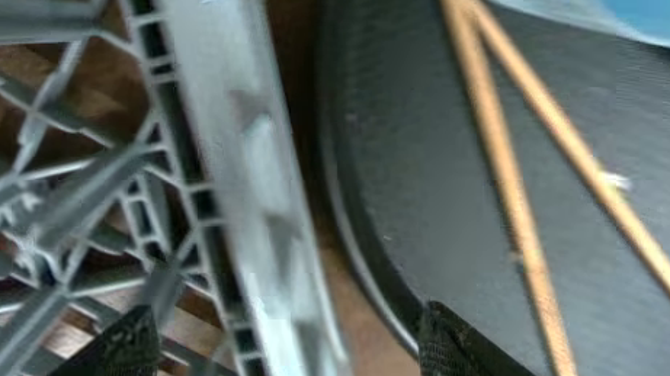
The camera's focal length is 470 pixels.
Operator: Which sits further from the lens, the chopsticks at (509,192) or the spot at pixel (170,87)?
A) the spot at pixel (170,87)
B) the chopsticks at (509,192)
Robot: B) the chopsticks at (509,192)
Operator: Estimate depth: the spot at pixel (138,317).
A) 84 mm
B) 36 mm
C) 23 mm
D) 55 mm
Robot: A) 84 mm
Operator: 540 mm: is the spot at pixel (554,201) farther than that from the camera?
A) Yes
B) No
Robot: B) No
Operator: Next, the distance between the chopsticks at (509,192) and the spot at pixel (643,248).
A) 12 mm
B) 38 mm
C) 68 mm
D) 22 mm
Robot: C) 68 mm
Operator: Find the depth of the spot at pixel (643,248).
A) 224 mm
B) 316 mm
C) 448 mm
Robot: A) 224 mm
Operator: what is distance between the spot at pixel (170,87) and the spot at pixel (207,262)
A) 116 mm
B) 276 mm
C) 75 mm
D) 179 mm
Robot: C) 75 mm
